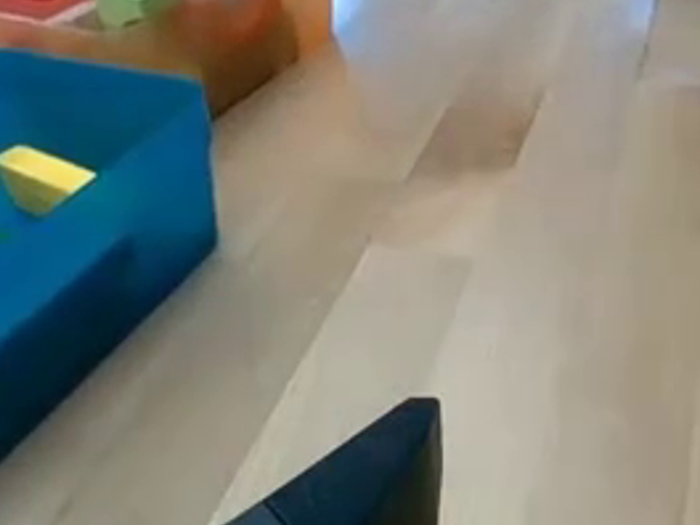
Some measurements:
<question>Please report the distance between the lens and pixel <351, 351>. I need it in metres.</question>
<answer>approx. 0.319 m</answer>
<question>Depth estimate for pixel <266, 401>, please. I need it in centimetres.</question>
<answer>approx. 30.6 cm</answer>
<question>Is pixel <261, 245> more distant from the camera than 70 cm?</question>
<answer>no</answer>
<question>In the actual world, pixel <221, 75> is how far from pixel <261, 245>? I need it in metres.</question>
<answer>approx. 0.128 m</answer>
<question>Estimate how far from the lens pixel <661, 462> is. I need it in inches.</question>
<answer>approx. 10.1 in</answer>
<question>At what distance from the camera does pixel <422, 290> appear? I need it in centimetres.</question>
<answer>approx. 34.0 cm</answer>
